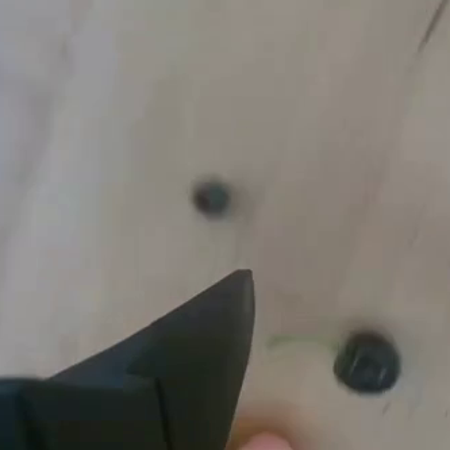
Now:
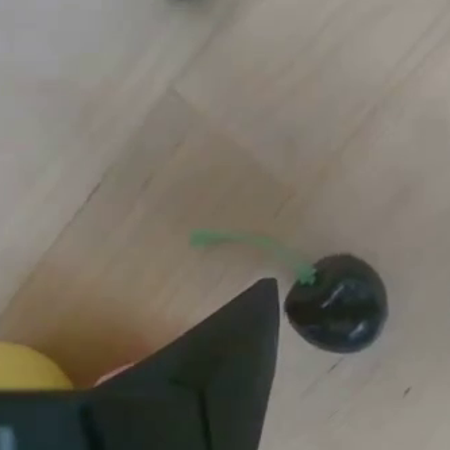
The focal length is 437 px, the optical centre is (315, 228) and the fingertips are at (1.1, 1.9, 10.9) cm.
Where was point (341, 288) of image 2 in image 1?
[361, 350]
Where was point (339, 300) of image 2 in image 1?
[362, 357]
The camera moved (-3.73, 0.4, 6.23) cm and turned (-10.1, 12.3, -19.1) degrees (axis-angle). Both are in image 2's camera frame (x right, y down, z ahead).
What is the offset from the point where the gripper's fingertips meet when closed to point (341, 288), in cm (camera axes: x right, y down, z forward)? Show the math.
Match in image 1: (361, 350)
Lens distortion: small
Corrected for the turn = (361, 350) rotated by (10.1, -12.3, 19.1) degrees = (239, 265)
Disparity in x = 239 - 341 = -102 px
Pixels from centre = 239 - 315 = -76 px
Depth = (focal length * move right - pixels from centre * move ahead) / disparity = (437 * (-3.73) - (-76) * 6.23) / (-102) = (-1630.01 - (-473.48)) / (-102) = -1156.53 / (-102) = 11.3 cm
Right of the camera = (x - centre x) * depth / focal length = (341 - 315) * 11.3 / 437 = 0.7 cm
Down from the camera = (y - centre y) * depth / focal length = (288 - 228) * 11.3 / 437 = 1.6 cm
From the fingertips = (right, down, depth) - fingertips = (0.7, 1.6, 11.3) - (1.1, 1.9, 10.9) = (-0.4, -0.3, 0.4) cm
Between the fingers? maybe
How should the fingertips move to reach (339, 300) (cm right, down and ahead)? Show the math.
Match in image 1: (362, 357)
Lens distortion: small
Corrected for the turn = (362, 357) rotated by (10.1, -12.3, 19.1) degrees = (238, 271)
Disparity in x = 238 - 339 = -101 px
Pixels from centre = 238 - 315 = -77 px
Depth = (focal length * move right - pixels from centre * move ahead) / disparity = (437 * (-3.73) - (-77) * 6.23) / (-101) = (-1630.01 - (-479.71)) / (-101) = -1150.3 / (-101) = 11.4 cm
Right of the camera = (x - centre x) * depth / focal length = (339 - 315) * 11.4 / 437 = 0.6 cm
Down from the camera = (y - centre y) * depth / focal length = (300 - 228) * 11.4 / 437 = 1.9 cm
From the fingertips = (right, down, depth) - fingertips = (0.6, 1.9, 11.4) - (1.1, 1.9, 10.9) = (-0.5, 0.0, 0.5) cm
Between the fingers? yes
